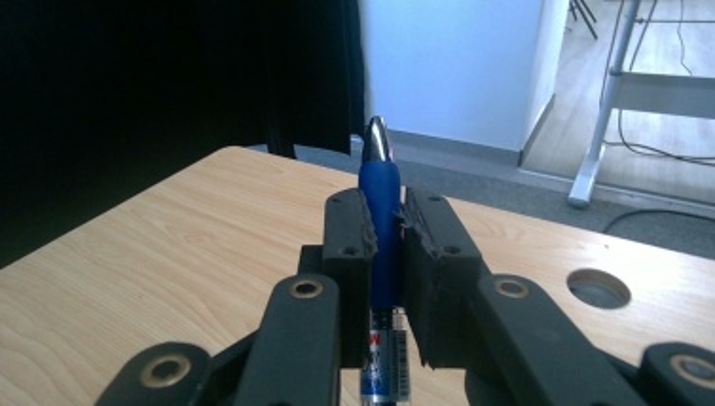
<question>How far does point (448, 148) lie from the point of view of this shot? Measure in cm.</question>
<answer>Looks like 196.2 cm.</answer>
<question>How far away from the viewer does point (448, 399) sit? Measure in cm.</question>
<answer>It's about 28.6 cm away.</answer>
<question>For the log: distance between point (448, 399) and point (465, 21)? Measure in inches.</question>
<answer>Somewhere around 64.3 in.</answer>
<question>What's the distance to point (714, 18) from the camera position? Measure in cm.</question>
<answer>295.9 cm, roughly.</answer>
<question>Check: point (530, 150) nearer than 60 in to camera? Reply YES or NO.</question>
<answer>NO</answer>
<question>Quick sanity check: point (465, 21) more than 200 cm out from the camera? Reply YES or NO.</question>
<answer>NO</answer>
